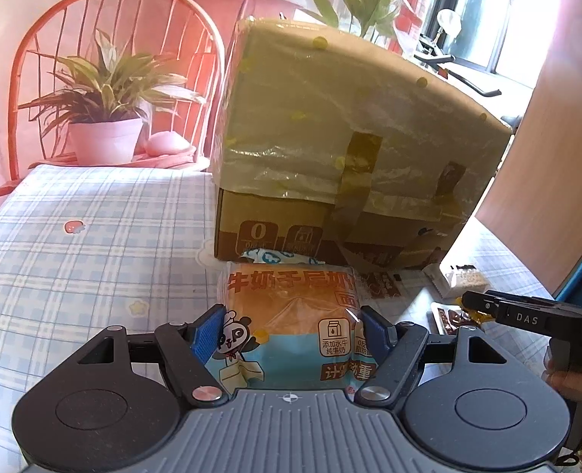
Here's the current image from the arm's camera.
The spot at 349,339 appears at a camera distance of 12.6 centimetres.
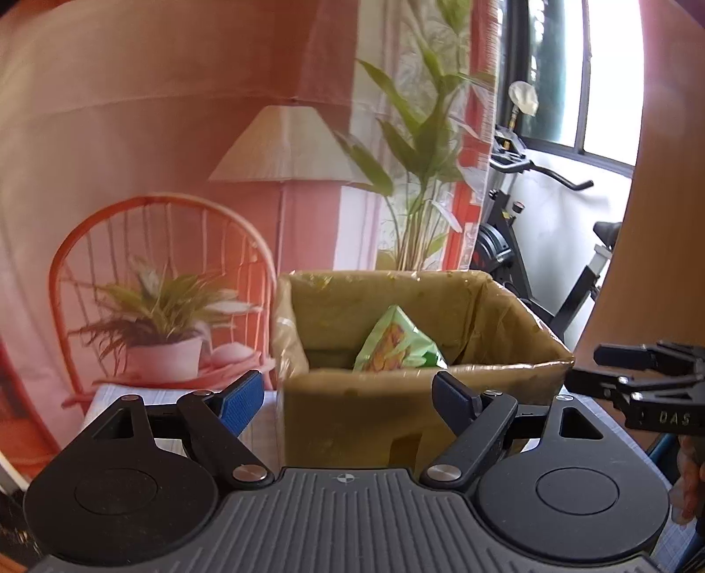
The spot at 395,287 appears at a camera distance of 42.1 centimetres.
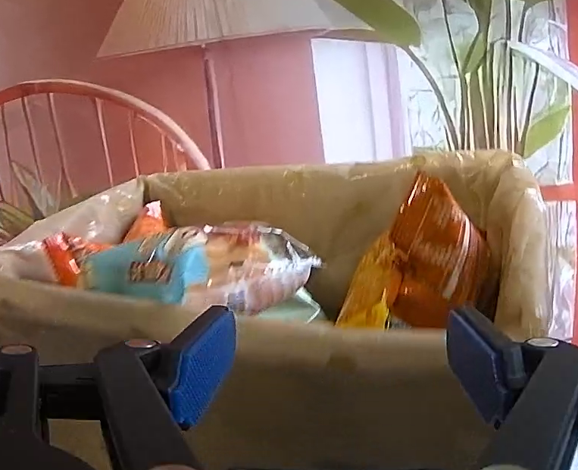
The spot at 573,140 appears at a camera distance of 56.0 centimetres.
